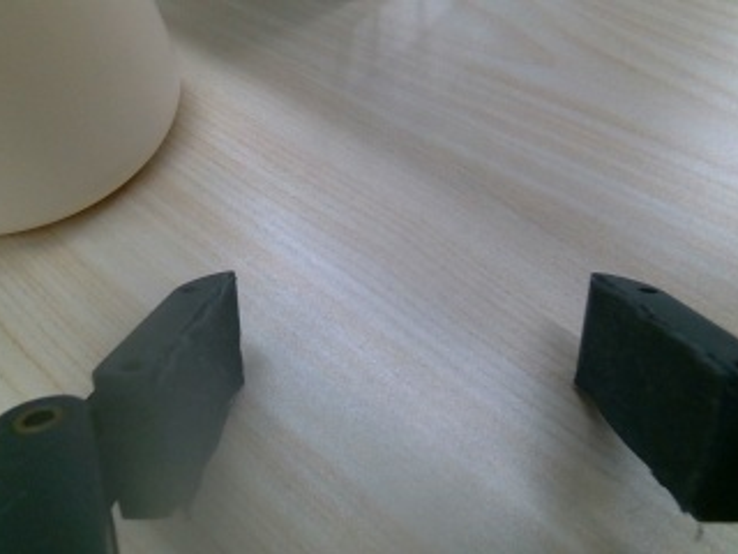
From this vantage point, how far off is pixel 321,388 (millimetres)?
104 millimetres

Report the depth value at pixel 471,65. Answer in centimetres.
15.5 centimetres

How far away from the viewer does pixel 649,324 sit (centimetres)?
7.3 centimetres

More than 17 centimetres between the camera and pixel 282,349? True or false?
False

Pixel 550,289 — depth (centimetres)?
11.6 centimetres

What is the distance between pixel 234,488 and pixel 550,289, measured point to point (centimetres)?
8.0 centimetres

